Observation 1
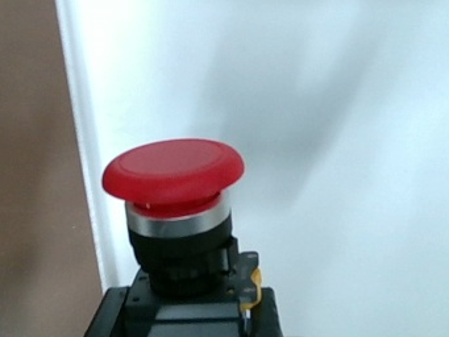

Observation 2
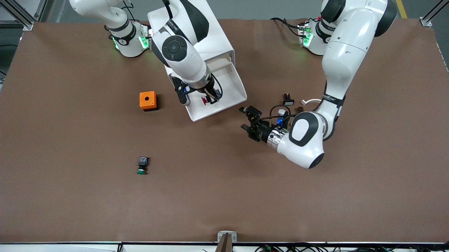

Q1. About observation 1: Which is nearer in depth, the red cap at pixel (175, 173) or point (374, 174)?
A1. red cap at pixel (175, 173)

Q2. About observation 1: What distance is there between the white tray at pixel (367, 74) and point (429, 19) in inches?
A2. 1.7

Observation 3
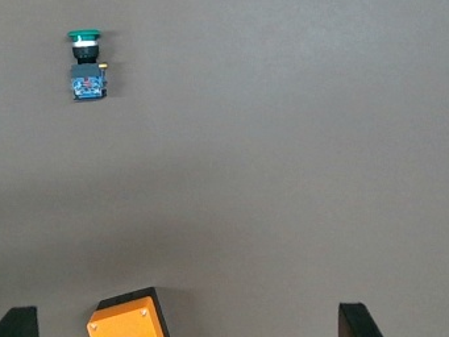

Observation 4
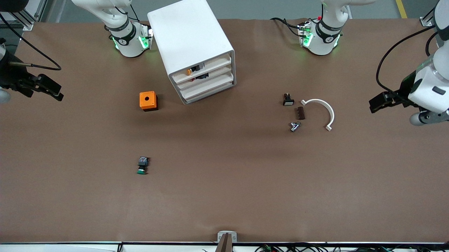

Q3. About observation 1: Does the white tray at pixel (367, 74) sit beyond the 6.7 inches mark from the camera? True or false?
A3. true

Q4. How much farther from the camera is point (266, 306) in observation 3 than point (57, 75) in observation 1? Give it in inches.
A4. 11.9

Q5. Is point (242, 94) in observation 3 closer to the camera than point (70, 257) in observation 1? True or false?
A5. false

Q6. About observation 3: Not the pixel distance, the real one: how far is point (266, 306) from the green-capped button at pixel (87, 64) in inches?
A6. 14.4

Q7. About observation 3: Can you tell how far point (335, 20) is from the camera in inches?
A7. 23.3

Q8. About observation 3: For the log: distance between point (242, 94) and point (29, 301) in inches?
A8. 14.5

